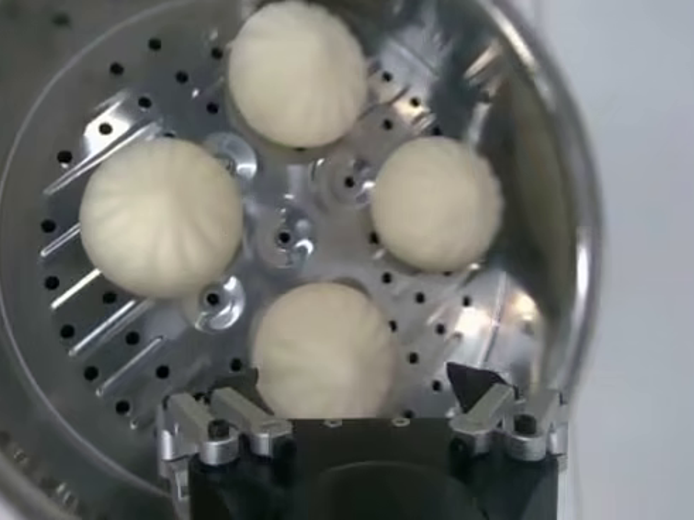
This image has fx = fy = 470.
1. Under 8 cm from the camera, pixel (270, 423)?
Nope.
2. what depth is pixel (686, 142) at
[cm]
37 cm from the camera.
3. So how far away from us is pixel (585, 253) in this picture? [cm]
22 cm, roughly.
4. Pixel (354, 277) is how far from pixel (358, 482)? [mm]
The distance is about 142 mm.
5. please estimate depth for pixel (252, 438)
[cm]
15 cm from the camera.
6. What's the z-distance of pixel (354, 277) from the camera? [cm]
Looks like 27 cm.
